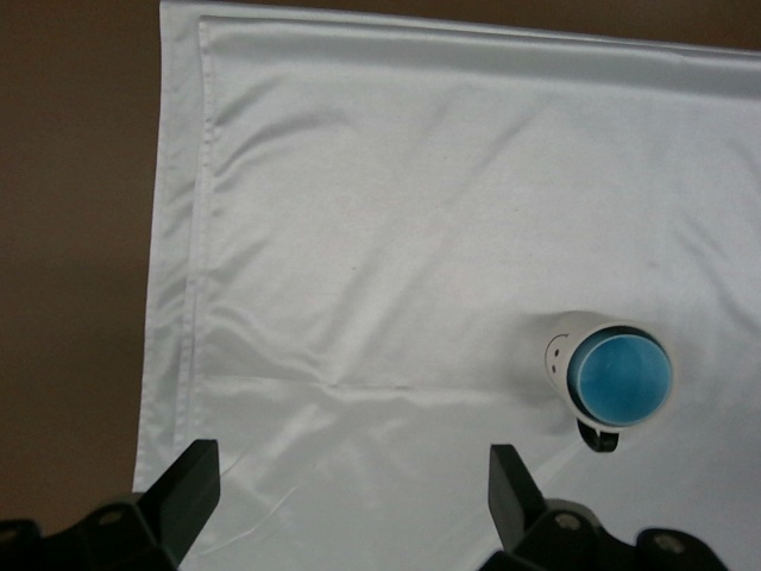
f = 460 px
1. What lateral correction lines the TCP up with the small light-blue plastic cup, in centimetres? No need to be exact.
20 centimeters to the right.
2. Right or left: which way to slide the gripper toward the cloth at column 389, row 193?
Right.
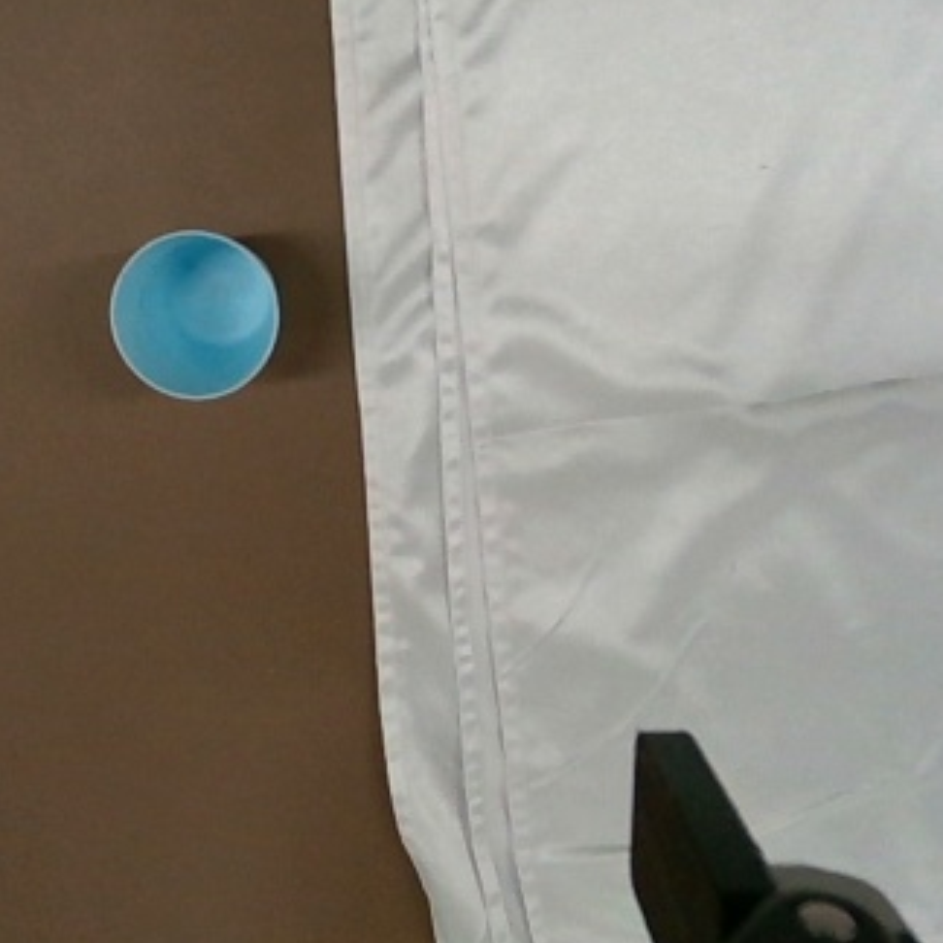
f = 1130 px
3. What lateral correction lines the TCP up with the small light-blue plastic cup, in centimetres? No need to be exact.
8 centimeters to the left.
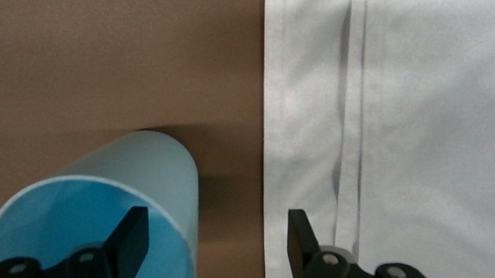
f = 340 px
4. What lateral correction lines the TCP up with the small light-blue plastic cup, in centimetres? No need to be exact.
8 centimeters to the left.
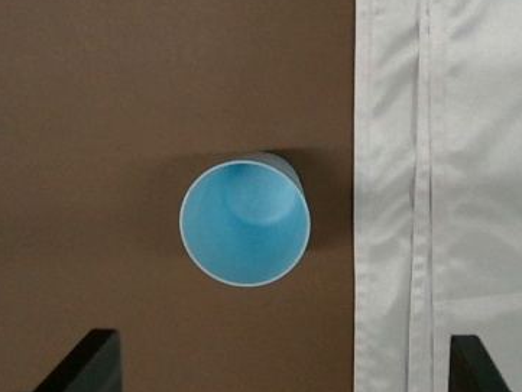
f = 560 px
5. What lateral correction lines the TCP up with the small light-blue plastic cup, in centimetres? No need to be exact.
5 centimeters to the left.
